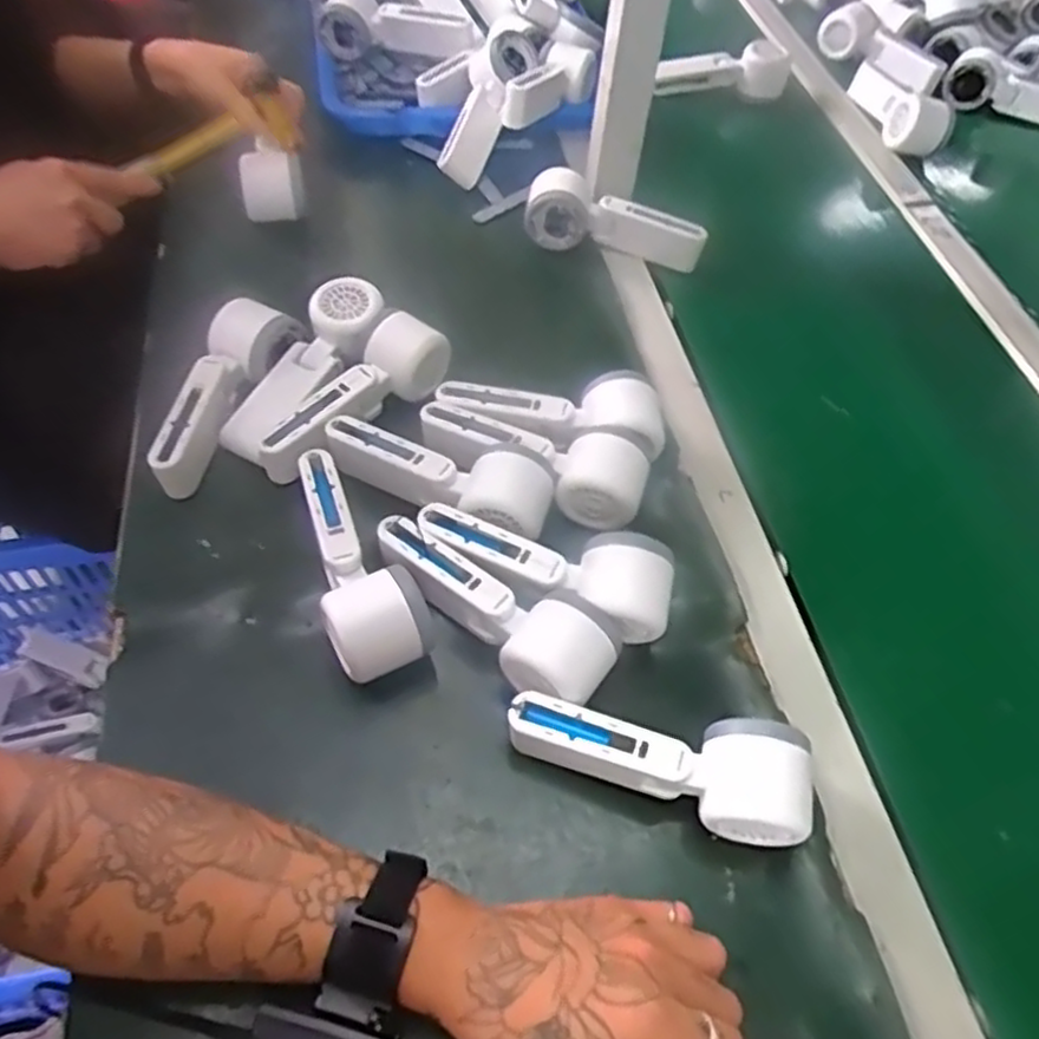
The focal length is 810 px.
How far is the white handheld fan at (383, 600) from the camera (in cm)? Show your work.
Endpoints: (303, 454), (400, 668)
Real span ≈ 15.5 cm
Apparent span = √((400 − 303)² + (668 − 454)²) = 235 px
Depth = focal length × real span ÷ apparent span = 810 × 15.5 ÷ 235 = 53.4 cm
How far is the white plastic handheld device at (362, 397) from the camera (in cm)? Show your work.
Endpoints: (434, 329), (278, 484)
Real span ≈ 16.6 cm
Apparent span = √((434 − 278)² + (484 − 329)²) = 220 px
Depth = focal length × real span ÷ apparent span = 810 × 16.6 ÷ 220 = 61.1 cm
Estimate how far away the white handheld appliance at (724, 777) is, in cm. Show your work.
Endpoints: (514, 748), (814, 785)
Real span ≈ 16.9 cm
Apparent span = √((814 − 514)² + (785 − 748)²) = 302 px
Depth = focal length × real span ÷ apparent span = 810 × 16.9 ÷ 302 = 45.3 cm
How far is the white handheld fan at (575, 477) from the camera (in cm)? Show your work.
Endpoints: (424, 441), (647, 482)
Real span ≈ 16.2 cm
Apparent span = √((647 − 424)² + (482 − 441)²) = 227 px
Depth = focal length × real span ÷ apparent span = 810 × 16.2 ÷ 227 = 57.8 cm
